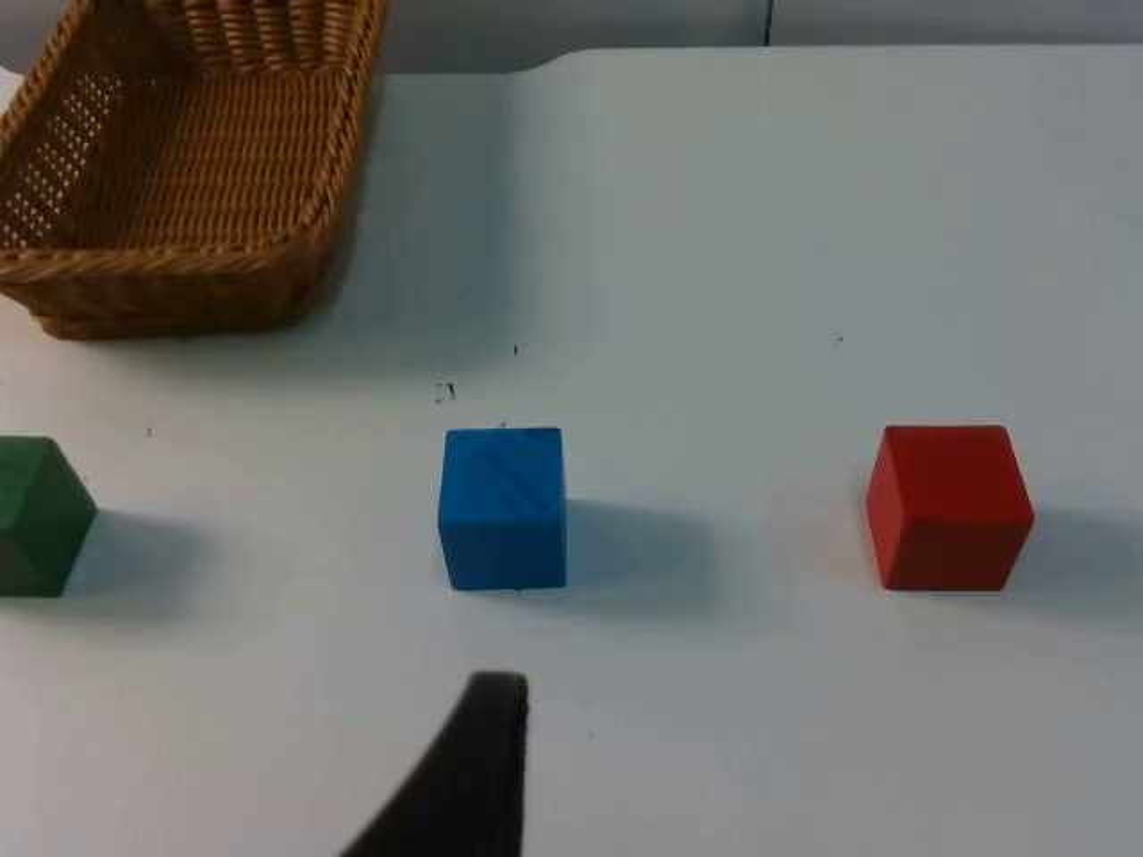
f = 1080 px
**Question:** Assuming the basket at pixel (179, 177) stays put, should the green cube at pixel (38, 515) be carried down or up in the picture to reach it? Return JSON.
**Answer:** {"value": "up"}

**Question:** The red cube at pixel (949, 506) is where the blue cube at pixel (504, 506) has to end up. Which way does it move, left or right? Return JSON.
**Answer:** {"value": "right"}

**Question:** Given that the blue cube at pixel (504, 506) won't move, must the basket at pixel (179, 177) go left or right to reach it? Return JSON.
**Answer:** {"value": "right"}

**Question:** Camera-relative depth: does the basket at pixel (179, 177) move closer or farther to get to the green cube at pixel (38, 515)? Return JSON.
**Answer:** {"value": "closer"}

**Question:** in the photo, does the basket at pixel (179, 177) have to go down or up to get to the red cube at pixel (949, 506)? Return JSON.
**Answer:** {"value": "down"}

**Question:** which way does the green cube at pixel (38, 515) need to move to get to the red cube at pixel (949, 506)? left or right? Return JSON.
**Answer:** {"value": "right"}

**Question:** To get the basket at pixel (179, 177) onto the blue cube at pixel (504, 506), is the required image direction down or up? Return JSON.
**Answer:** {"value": "down"}

